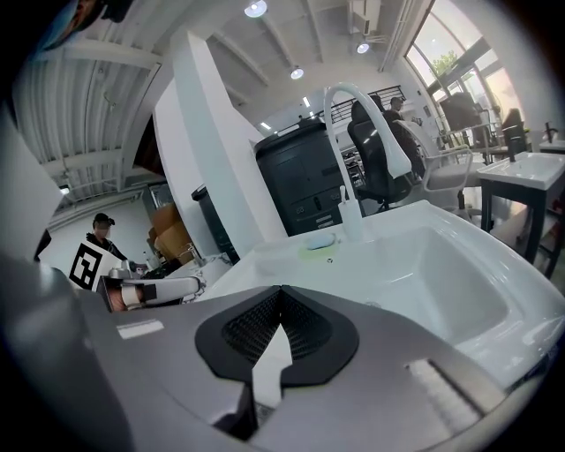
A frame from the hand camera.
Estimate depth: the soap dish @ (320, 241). 40.9 cm.
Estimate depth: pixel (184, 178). 124.6 cm.
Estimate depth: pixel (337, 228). 43.2 cm.
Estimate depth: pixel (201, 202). 111.2 cm.
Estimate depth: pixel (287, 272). 44.1 cm.
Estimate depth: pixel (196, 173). 137.0 cm.
